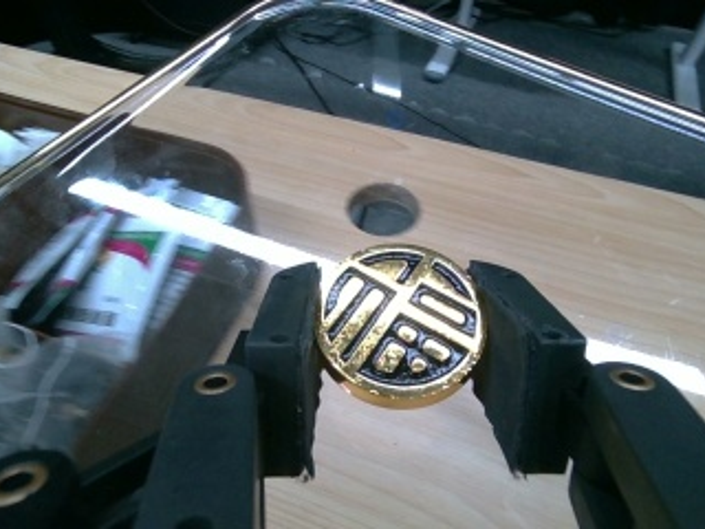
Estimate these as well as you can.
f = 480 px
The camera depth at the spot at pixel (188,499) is 0.05m.
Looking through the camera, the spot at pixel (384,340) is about 0.09m away.
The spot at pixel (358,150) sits 0.36m from the camera.
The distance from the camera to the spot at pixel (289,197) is 0.33m.
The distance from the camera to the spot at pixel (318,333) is 0.09m.
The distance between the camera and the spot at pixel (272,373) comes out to 0.07m.
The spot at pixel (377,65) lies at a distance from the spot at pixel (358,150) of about 1.38m.
